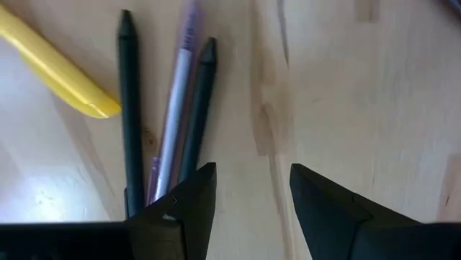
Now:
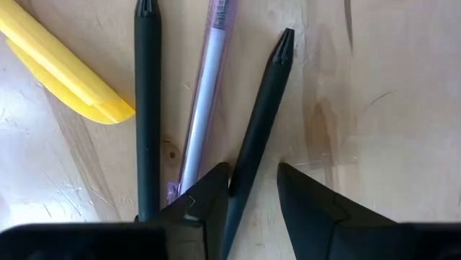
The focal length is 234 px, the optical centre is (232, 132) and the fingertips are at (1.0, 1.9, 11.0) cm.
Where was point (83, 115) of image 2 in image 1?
[82, 112]
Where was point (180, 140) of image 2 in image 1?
[157, 132]
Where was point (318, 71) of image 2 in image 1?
[261, 82]
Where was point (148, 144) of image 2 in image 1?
[131, 135]
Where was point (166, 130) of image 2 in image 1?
[145, 123]
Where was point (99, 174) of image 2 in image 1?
[95, 156]
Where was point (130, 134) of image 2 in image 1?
[118, 127]
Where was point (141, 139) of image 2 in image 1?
[126, 131]
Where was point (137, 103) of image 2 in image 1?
[122, 103]
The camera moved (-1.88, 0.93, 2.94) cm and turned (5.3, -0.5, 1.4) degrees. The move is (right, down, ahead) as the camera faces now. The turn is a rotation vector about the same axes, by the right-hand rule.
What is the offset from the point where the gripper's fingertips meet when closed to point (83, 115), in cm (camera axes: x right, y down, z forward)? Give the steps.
In image 1: (82, 112)
Lens distortion: small
Without the rotation = (82, 112) rotated by (-5.3, 0.5, -1.4) degrees = (85, 137)
Shift in y = 137 − 115 = 22 px
Pixels from centre = 137 − 132 = 5 px
Depth = (focal length × move down − pixels from centre × move ahead) / shift = (234 × 0.93 − 5 × 2.94) / 22 = (217.62 − 14.7) / 22 = 202.92 / 22 = 9.2 cm
Right of the camera = (x − centre x) × depth / focal length = (83 − 232) × 9.2 / 234 = -5.9 cm
Down from the camera = (y − centre y) × depth / focal length = (115 − 132) × 9.2 / 234 = -0.7 cm
Offset = (right, down, depth) − fingertips = (-5.9, -0.7, 9.2) − (1.0, 1.9, 11.0) = (-6.9, -2.6, -1.8) cm
Between the fingers? no
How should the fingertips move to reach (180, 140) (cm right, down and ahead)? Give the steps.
In image 1: (157, 132)
Lens distortion: small
Without the rotation = (157, 132) rotated by (-5.3, 0.5, -1.4) degrees = (159, 155)
Shift in x = 159 − 180 = -21 px
Pixels from centre = 159 − 232 = -73 px
Depth = (focal length × move right − pixels from centre × move ahead) / shift = (234 × (-1.88) − (-73) × 2.94) / (-21) = (-439.92 − (-214.62)) / (-21) = -225.3 / (-21) = 10.7 cm
Right of the camera = (x − centre x) × depth / focal length = (180 − 232) × 10.7 / 234 = -2.4 cm
Down from the camera = (y − centre y) × depth / focal length = (140 − 132) × 10.7 / 234 = 0.4 cm
Offset = (right, down, depth) − fingertips = (-2.4, 0.4, 10.7) − (1.0, 1.9, 11.0) = (-3.4, -1.5, -0.3) cm
Between the fingers? maybe
